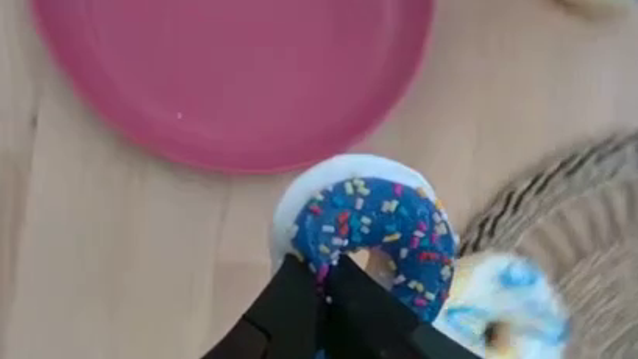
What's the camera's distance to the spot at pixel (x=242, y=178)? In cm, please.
26.2 cm.
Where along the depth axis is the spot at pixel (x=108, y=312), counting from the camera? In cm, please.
23.7 cm.
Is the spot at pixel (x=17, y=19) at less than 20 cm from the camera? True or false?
False.
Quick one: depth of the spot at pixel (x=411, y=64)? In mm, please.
268 mm.
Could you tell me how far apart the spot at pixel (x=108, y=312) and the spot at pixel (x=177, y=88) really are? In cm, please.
11.7 cm.
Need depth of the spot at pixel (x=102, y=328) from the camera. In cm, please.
23.6 cm.
